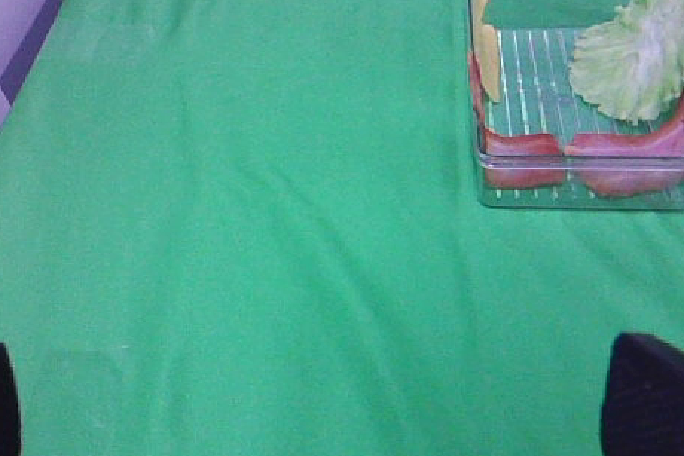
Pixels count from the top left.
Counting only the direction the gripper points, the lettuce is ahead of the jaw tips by 38 centimetres.
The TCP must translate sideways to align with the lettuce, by 22 centimetres to the right.
